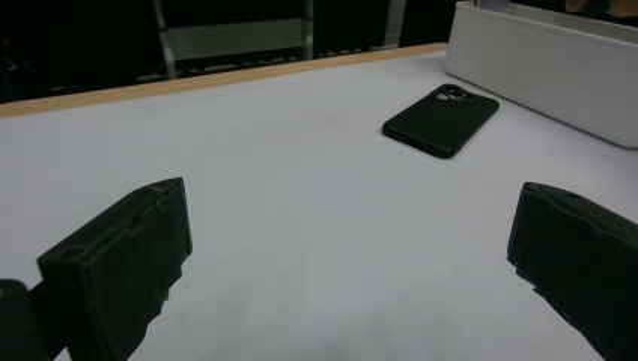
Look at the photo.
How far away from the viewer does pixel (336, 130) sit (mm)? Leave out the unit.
338

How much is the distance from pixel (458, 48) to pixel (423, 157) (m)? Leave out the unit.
0.242

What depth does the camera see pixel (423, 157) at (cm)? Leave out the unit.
30.5

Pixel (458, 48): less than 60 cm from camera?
Yes

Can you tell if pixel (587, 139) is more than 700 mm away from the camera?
No

